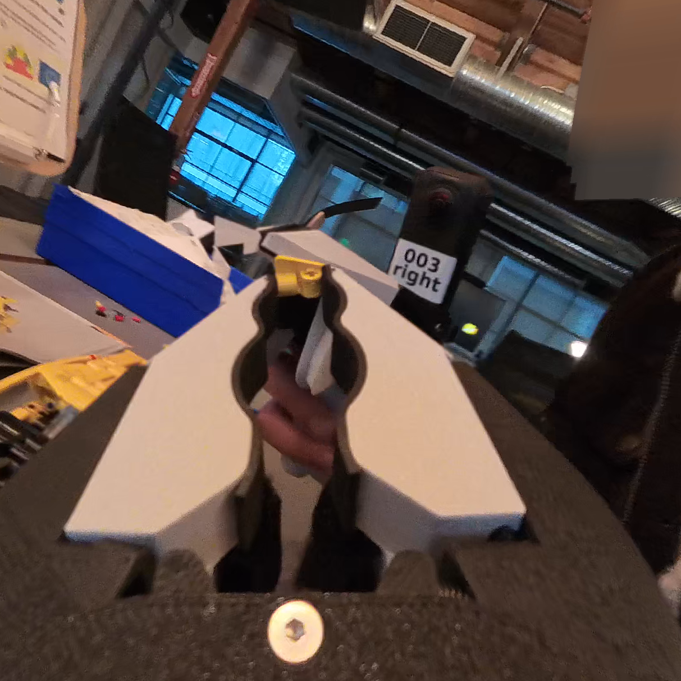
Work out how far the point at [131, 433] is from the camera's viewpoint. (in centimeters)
8
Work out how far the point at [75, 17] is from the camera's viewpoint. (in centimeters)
48
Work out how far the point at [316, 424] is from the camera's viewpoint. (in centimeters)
24
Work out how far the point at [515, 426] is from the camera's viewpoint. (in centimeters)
8
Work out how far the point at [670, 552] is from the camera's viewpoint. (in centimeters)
25
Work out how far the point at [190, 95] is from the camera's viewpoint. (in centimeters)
415
